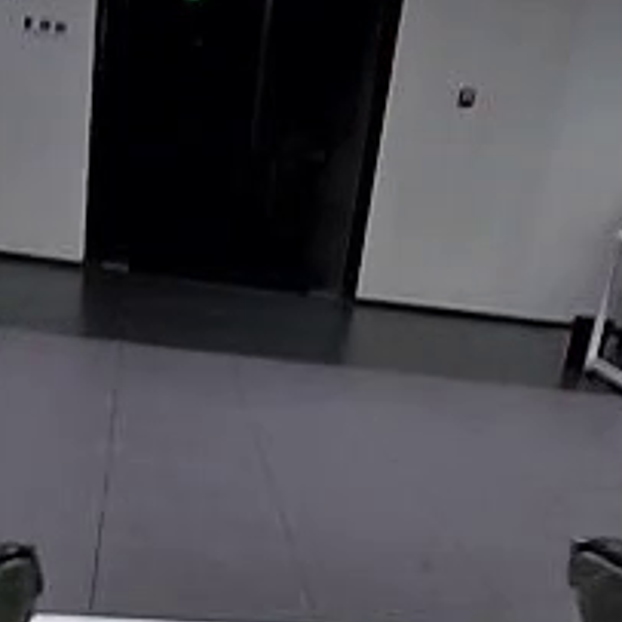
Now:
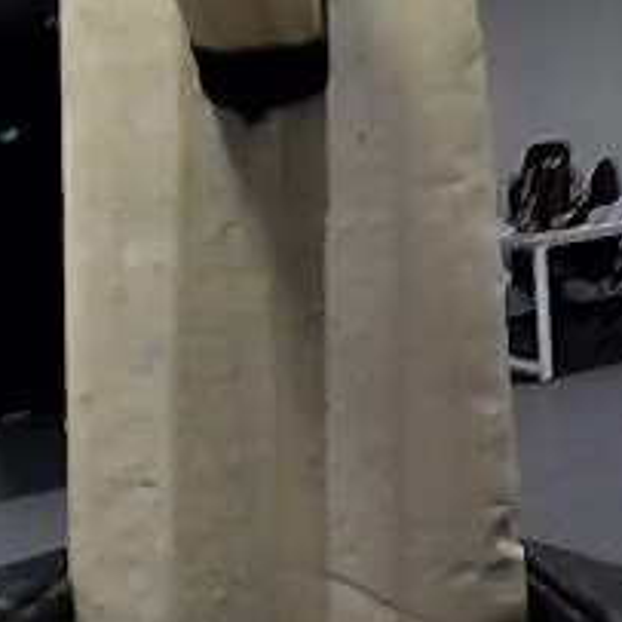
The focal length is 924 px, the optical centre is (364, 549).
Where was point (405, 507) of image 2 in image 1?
moved
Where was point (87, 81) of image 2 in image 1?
moved
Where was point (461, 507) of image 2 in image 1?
moved
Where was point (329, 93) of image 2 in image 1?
moved
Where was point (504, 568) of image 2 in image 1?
moved
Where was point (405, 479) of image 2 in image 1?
moved
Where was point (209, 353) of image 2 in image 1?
moved
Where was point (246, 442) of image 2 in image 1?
moved
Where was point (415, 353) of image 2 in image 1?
moved
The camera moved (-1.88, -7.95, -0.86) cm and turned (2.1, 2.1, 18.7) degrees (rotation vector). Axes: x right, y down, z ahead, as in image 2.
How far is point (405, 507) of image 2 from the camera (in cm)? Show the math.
Match in image 1: it moved, so can't triangulate
Depth by eye ≈ 8.1 cm
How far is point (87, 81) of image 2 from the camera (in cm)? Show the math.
Match in image 1: it moved, so can't triangulate
Depth by eye ≈ 8.9 cm
